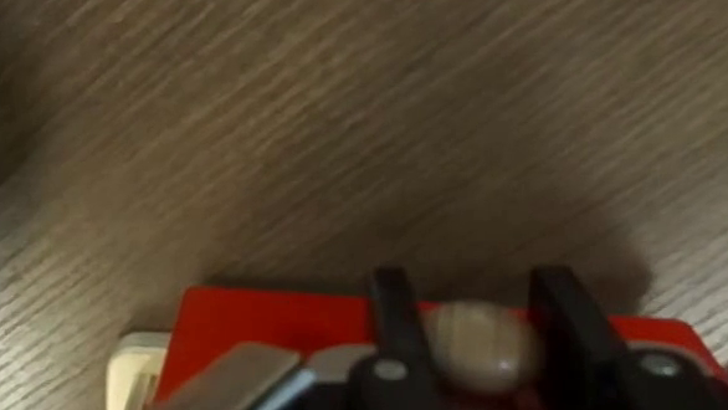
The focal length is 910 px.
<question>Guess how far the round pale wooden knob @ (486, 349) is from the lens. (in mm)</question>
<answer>165 mm</answer>
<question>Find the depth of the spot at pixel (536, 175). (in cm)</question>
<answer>20.6 cm</answer>
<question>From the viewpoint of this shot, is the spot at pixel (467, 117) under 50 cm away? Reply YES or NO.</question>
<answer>YES</answer>
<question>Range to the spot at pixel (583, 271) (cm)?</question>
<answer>21.5 cm</answer>
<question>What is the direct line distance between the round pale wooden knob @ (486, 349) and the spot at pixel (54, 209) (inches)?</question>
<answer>4.2 in</answer>
